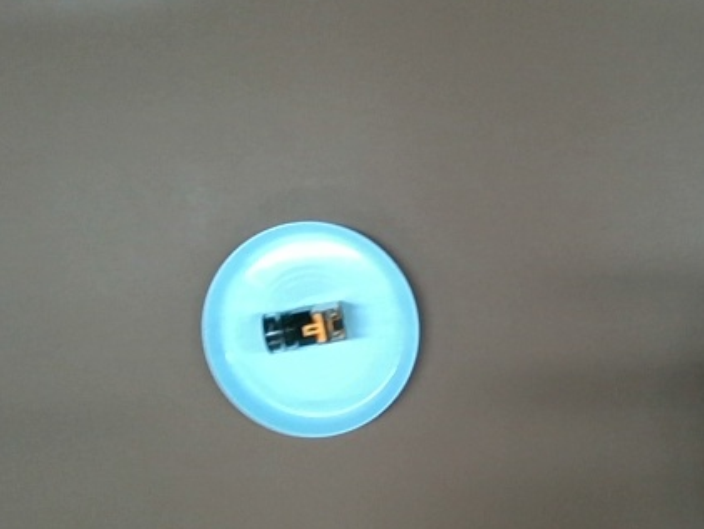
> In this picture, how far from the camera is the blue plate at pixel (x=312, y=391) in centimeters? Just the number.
57
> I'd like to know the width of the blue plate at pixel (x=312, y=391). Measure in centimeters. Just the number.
19
